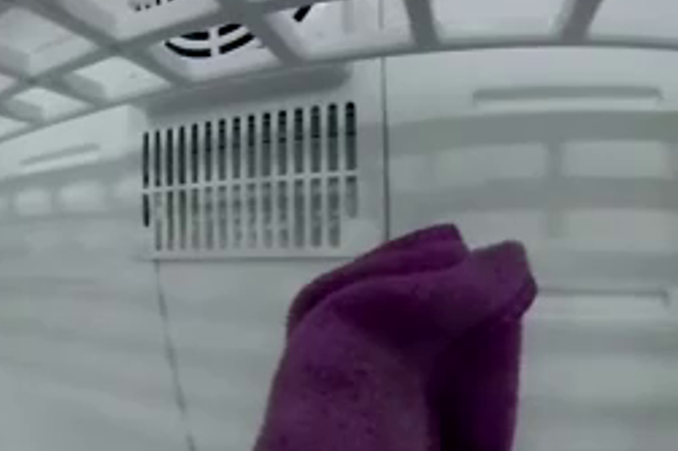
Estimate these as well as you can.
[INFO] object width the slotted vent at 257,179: 4.9 centimetres.
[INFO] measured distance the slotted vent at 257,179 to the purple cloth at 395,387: 8.4 centimetres.
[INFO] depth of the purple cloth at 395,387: 8.8 centimetres.
